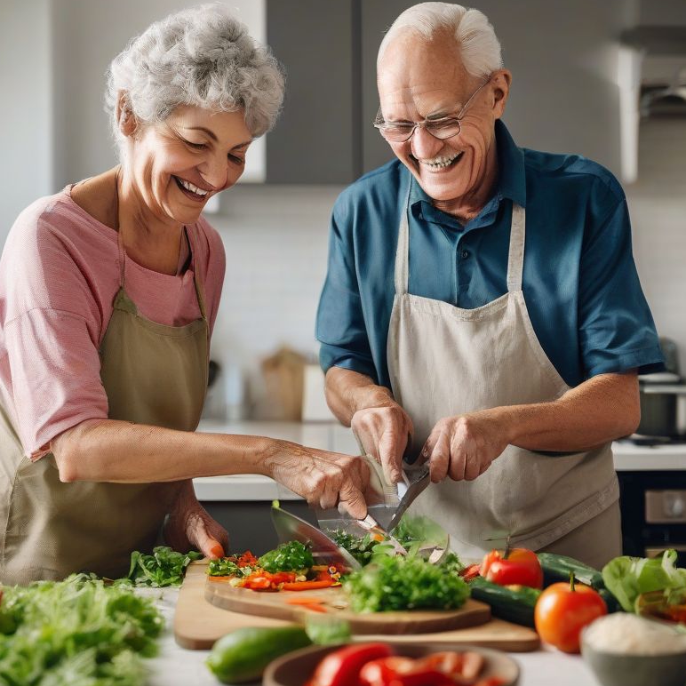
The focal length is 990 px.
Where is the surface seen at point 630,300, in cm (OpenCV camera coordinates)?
(58, -9, 200)

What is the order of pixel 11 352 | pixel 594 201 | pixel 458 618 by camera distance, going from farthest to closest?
1. pixel 594 201
2. pixel 11 352
3. pixel 458 618

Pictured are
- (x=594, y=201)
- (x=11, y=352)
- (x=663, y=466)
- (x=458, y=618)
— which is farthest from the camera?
(x=663, y=466)

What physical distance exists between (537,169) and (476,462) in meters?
0.72

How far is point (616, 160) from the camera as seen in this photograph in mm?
3513

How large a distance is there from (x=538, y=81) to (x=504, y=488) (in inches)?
75.6

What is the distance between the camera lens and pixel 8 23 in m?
3.51

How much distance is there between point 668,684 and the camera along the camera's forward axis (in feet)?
3.63

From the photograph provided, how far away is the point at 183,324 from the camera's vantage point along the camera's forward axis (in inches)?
79.2

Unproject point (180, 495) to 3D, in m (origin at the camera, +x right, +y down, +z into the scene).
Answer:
(-0.33, 0.31, 2.01)

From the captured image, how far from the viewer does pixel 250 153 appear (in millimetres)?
3457

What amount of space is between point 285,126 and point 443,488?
1820 mm

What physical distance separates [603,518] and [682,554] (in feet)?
3.80

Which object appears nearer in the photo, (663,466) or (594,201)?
(594,201)

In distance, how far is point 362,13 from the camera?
11.4 ft

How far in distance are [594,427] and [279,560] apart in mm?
697

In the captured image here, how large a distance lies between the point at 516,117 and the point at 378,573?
2440 mm

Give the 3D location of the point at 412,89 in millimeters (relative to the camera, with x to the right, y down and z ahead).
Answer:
(134, -488, 1904)

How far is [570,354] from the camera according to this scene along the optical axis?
2.04 meters

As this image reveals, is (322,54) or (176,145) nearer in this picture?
(176,145)

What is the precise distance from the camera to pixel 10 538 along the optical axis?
1838 mm

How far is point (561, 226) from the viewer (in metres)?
2.04

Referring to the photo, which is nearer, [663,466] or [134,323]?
[134,323]
